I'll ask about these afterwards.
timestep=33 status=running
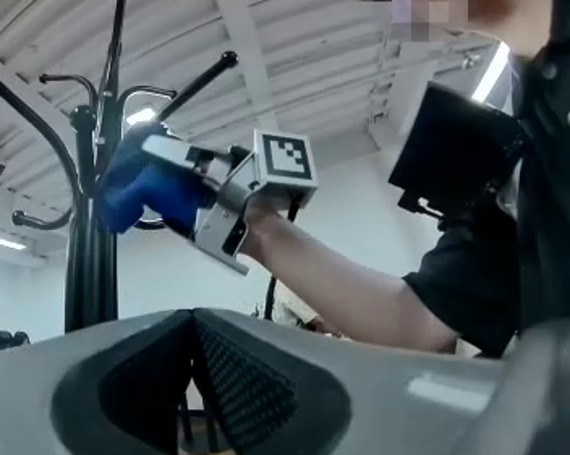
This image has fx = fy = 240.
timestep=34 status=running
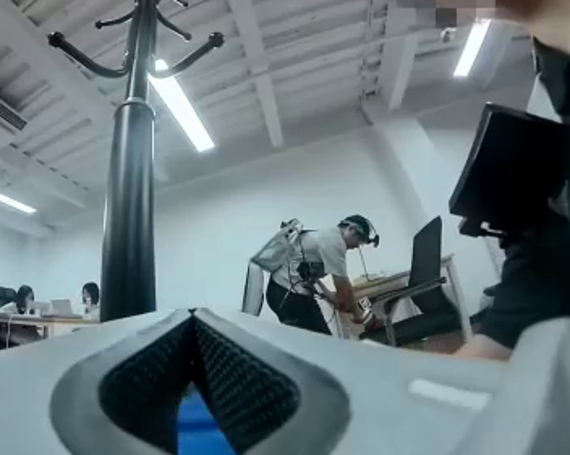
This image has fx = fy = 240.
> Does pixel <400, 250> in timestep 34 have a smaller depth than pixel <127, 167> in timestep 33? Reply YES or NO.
NO
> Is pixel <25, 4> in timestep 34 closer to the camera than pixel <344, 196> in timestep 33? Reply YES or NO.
YES
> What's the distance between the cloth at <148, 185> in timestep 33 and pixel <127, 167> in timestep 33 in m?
Approx. 0.03 m
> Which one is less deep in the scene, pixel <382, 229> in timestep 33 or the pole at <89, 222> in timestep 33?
The pole at <89, 222> in timestep 33
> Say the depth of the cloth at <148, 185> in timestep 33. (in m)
Approx. 0.22 m
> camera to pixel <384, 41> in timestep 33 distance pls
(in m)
Approx. 2.09 m
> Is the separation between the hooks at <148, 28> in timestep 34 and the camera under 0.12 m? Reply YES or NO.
NO
